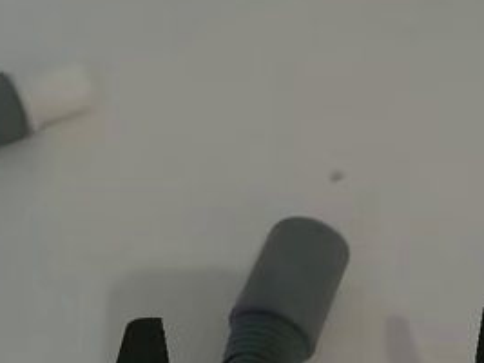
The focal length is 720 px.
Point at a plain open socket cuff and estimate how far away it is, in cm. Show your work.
Pixel: (290, 271)
Opposite edges: (255, 263), (333, 299)
Apparent span = sqrt((333 - 255)**2 + (299 - 263)**2) = 86 px
True span ~ 2.6 cm
Distance = focal length * true span / apparent span = 720 * 2.6 / 86 = 21.8 cm
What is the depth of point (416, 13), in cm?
31.8
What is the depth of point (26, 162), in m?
0.255
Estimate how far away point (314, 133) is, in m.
0.274
